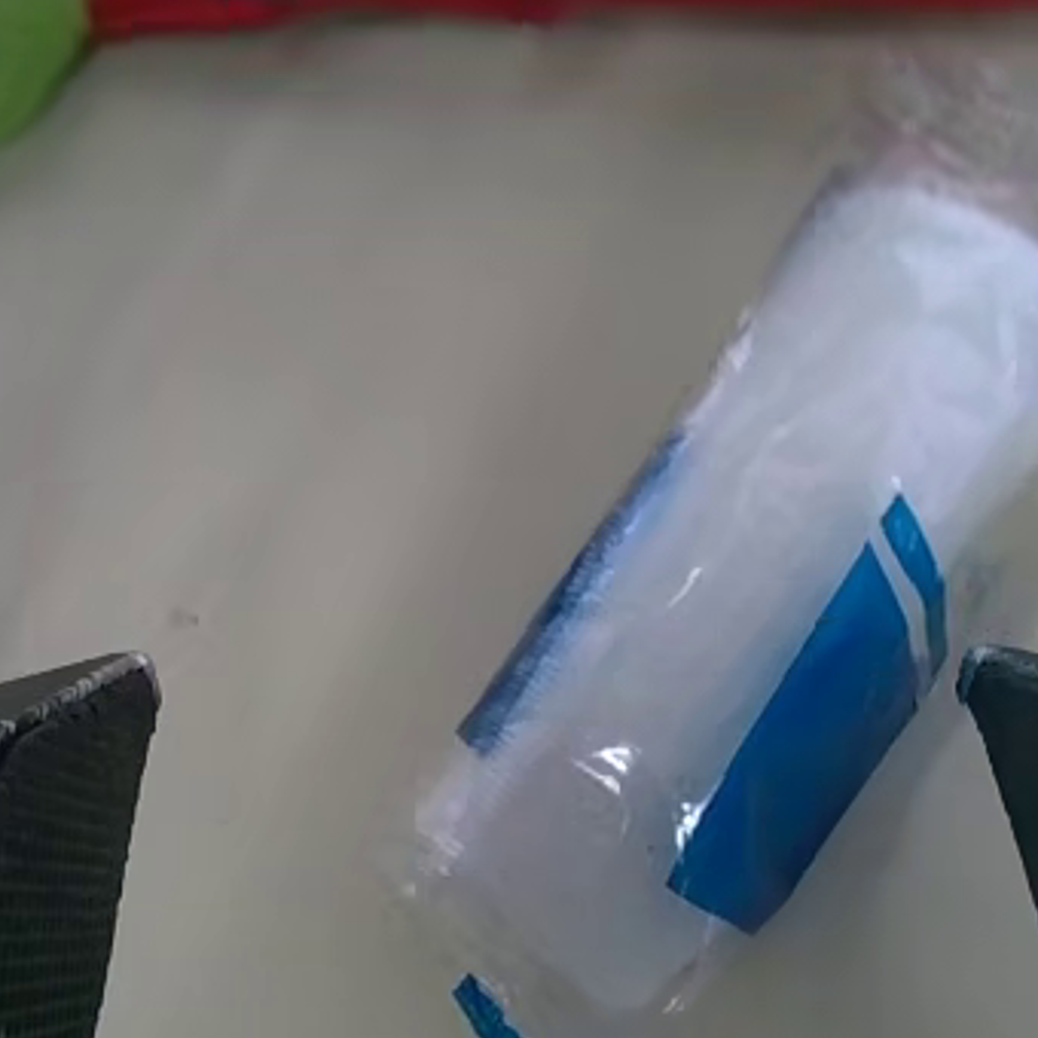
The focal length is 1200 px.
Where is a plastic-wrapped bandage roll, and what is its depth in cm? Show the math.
Location: (792, 722)
Edge pixels: (620, 501), (926, 692)
Size in pixels = sqrt((926 - 620)**2 + (692 - 501)**2) = 361 px
Physical size ~ 3.8 cm
Distance from the camera = focal length * physical size / size in pixels = 1200 * 3.8 / 361 = 12.6 cm
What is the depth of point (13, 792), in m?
0.073
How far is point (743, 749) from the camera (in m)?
0.119
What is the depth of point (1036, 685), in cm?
9.1
